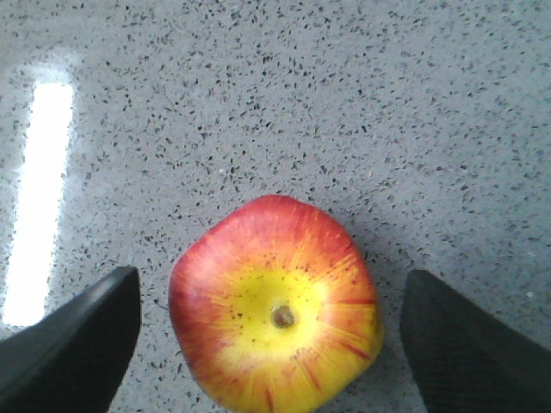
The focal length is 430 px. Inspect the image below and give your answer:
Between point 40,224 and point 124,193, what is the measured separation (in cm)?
3.9

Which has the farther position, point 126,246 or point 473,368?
point 126,246

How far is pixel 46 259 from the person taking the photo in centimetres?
18.8

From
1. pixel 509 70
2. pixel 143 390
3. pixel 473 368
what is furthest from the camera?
pixel 509 70

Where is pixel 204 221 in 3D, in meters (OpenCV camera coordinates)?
(-0.031, 0.013, 0.192)

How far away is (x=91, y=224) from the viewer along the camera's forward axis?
7.48 inches

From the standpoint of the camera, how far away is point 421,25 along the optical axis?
20.5 centimetres

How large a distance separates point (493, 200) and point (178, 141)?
0.482 ft

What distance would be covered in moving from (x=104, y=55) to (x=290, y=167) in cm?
10.1

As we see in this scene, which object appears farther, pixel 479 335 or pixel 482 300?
pixel 482 300

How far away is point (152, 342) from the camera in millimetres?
185

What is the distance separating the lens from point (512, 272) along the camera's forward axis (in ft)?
0.630

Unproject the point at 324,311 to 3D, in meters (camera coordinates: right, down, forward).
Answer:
(0.015, 0.034, 0.124)

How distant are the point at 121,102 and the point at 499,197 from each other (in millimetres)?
179

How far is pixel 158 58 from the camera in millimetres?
200

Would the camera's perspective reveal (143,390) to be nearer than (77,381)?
No

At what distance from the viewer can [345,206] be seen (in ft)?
0.637

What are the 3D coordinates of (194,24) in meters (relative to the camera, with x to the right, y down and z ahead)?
(-0.038, -0.080, 0.202)

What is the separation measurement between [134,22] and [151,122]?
4.9 cm

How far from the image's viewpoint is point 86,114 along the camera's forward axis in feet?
0.642

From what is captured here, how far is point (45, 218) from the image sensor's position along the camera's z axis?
0.624 ft

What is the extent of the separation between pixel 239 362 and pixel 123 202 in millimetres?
100

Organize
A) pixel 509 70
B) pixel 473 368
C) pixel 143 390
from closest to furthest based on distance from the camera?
pixel 473 368 < pixel 143 390 < pixel 509 70
